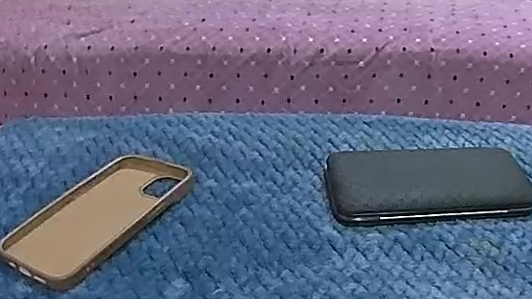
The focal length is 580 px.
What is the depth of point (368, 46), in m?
1.02
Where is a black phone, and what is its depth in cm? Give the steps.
Location: (436, 183)
Endpoints: (326, 188), (531, 182)
Apparent size = sqrt((531 - 326)**2 + (188 - 182)**2) = 205 px
Actual size ~ 15.6 cm
Depth = focal length * actual size / apparent size = 580 * 15.6 / 205 = 44.1 cm
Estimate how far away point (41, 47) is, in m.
1.01
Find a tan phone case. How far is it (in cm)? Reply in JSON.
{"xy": [68, 237], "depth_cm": 35.3}
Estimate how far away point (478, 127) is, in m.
0.52
